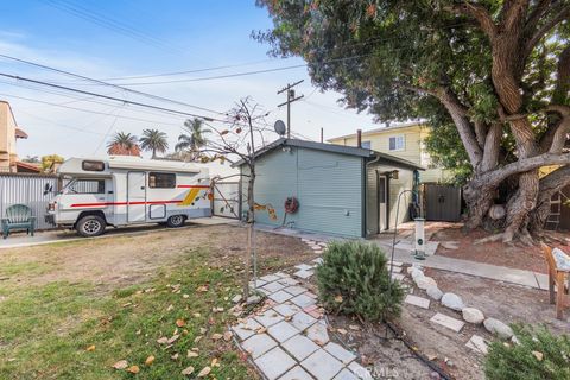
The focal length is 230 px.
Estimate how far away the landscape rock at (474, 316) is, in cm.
271.5
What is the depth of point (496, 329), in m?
2.508
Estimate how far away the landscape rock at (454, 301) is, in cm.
300.4
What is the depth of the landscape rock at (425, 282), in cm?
359.9
